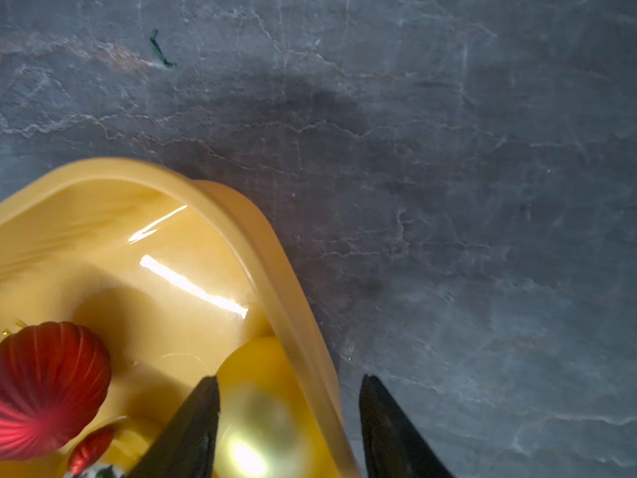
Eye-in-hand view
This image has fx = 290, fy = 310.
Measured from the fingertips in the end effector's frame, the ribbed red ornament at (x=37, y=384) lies 11 cm to the left, 3 cm down and 2 cm forward.
